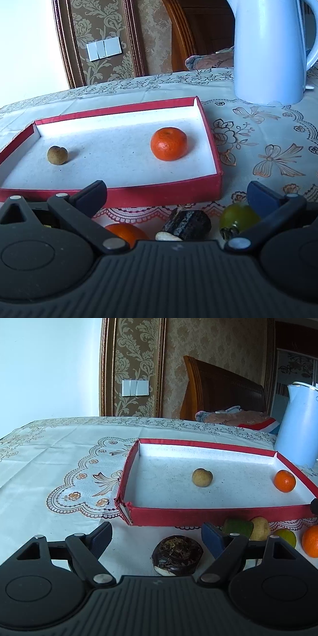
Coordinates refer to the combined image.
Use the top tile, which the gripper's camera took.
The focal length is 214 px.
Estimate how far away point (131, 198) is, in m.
0.18
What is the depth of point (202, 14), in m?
1.23
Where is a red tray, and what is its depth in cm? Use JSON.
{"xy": [114, 196], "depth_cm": 18.1}
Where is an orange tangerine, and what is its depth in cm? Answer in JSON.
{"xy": [168, 143], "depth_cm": 23.8}
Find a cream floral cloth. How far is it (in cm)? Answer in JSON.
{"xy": [312, 135], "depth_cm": 25.4}
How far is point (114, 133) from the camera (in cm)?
32.9
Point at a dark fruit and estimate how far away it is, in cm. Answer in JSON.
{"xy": [188, 224], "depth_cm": 13.7}
